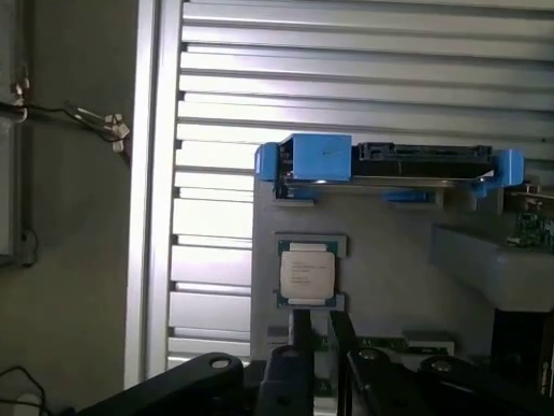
Of the surface at (231, 76) and the surface at (40, 8), the one in front from the camera's view is the surface at (231, 76).
The distance from the camera to the surface at (261, 238) is 13.6 inches.
Along the camera's viewing axis, the surface at (53, 246) is 47.4 inches out.
The camera is separated from the surface at (163, 71) by 13.7 inches.
